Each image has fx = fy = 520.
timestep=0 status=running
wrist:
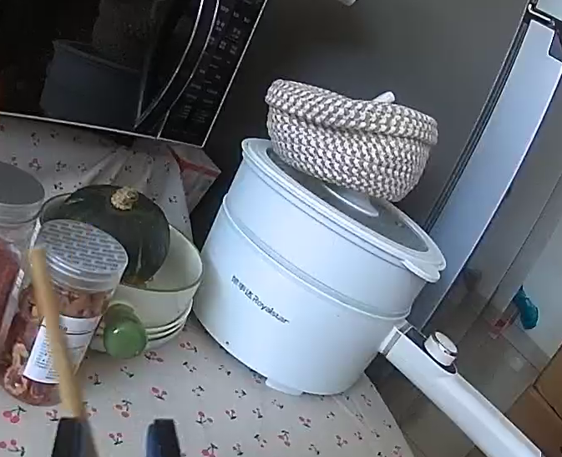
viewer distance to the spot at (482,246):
65.4 cm.
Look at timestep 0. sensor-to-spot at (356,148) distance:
45.2 cm.
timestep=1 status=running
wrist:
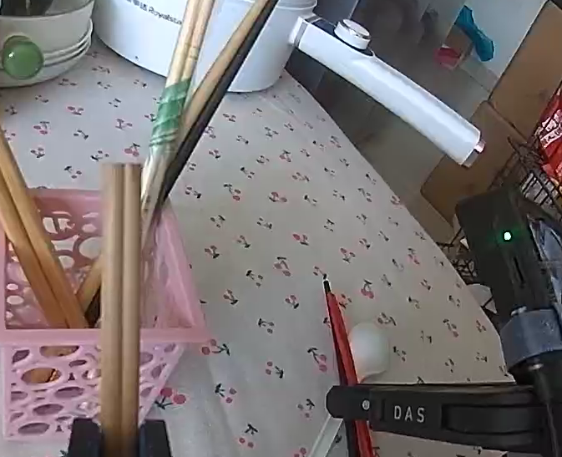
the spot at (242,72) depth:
49.4 cm.
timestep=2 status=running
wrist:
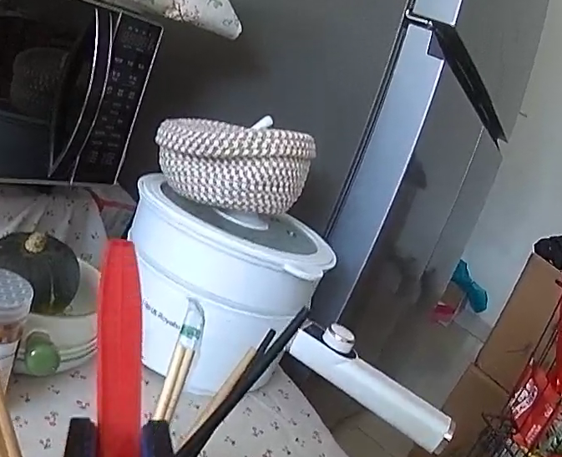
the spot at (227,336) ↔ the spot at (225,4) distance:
42.5 cm.
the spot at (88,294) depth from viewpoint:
48.9 cm.
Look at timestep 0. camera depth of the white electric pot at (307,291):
43.7 cm.
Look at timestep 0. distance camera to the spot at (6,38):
40.0 cm.
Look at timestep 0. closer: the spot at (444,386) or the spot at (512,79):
The spot at (444,386).
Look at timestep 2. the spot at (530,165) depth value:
262.1 cm.
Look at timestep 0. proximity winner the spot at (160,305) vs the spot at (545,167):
The spot at (160,305).
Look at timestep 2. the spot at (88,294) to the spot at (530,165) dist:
271.2 cm.
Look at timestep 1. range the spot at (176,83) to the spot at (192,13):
3.1 cm.
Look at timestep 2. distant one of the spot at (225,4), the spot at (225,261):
The spot at (225,4).
